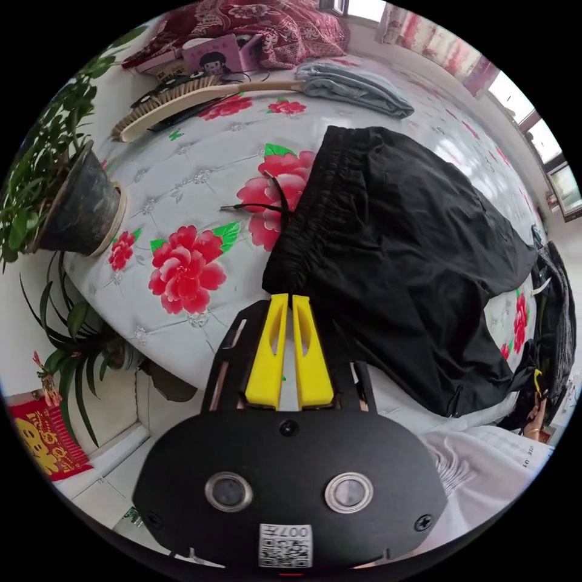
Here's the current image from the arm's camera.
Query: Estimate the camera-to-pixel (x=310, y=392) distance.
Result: 6.2 cm
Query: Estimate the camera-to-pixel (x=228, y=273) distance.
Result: 20.3 cm
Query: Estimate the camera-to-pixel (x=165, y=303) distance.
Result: 19.5 cm
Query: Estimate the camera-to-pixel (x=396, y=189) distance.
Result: 21.0 cm
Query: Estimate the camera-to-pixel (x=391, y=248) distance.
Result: 20.9 cm
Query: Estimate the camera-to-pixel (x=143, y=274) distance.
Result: 19.9 cm
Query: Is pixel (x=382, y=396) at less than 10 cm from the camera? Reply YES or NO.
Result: NO
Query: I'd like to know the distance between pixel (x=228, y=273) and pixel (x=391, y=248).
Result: 22.3 cm
